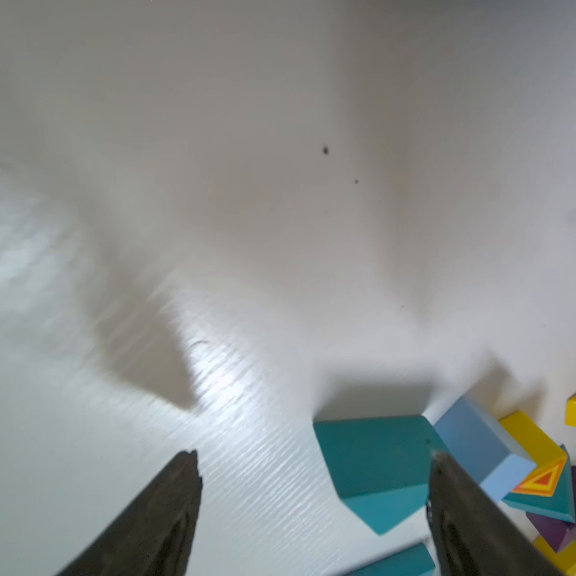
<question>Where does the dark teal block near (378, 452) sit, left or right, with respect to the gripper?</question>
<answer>right</answer>
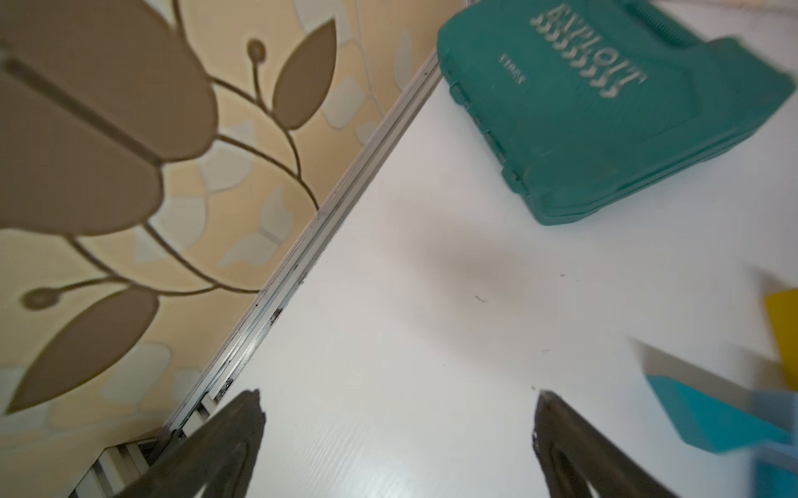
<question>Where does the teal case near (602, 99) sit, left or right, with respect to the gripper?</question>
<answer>right</answer>
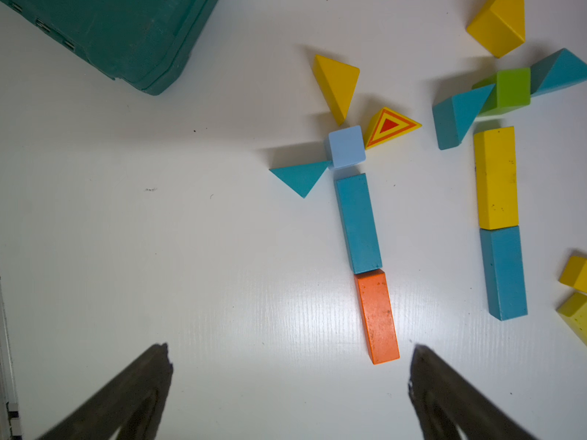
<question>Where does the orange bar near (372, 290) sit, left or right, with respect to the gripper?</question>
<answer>right</answer>
